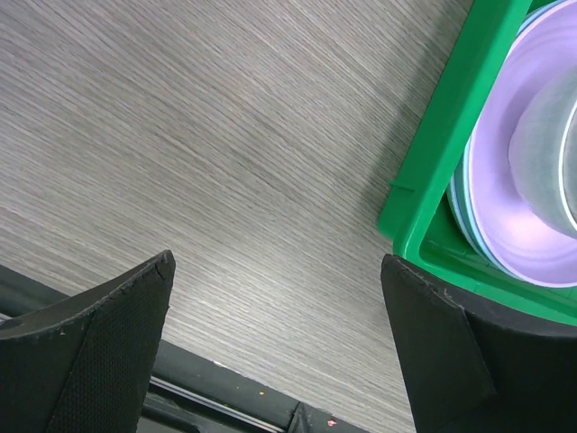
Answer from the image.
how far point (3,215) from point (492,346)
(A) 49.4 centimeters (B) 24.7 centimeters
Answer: B
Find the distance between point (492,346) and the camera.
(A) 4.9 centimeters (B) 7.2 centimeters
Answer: B
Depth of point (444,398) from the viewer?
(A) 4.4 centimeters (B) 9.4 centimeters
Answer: B
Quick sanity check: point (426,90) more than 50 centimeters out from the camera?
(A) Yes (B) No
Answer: B
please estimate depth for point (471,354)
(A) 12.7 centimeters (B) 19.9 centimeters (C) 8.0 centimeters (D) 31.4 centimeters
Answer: C
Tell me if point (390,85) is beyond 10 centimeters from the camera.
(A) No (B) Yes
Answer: B
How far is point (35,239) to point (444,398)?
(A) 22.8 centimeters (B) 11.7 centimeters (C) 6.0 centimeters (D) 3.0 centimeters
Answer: A
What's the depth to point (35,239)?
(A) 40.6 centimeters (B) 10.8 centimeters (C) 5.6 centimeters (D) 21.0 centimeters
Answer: D
